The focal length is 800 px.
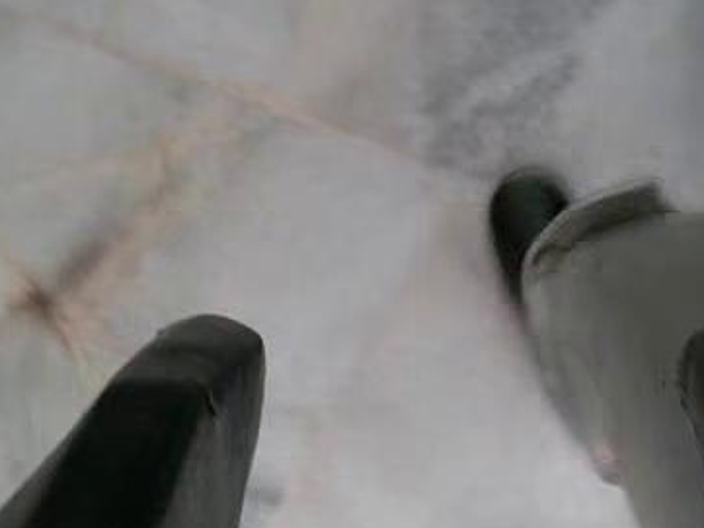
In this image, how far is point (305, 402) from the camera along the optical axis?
634mm

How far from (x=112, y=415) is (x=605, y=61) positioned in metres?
0.566

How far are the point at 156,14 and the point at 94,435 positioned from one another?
598mm

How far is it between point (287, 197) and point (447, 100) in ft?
0.469

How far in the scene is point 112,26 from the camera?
2.043 feet

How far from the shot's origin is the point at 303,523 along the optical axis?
645 mm

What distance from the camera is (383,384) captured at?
0.624 meters

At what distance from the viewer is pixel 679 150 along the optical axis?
1.871 ft

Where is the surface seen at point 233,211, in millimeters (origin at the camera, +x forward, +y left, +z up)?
(625, 92, 41)

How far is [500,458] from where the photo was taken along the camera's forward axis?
61.5cm

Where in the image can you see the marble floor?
(84, 71)

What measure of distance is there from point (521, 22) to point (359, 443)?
348mm

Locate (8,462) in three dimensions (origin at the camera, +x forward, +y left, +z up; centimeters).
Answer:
(67.6, 28.7, -16.7)

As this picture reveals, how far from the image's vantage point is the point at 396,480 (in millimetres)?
630

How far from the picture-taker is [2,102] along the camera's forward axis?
2.104ft
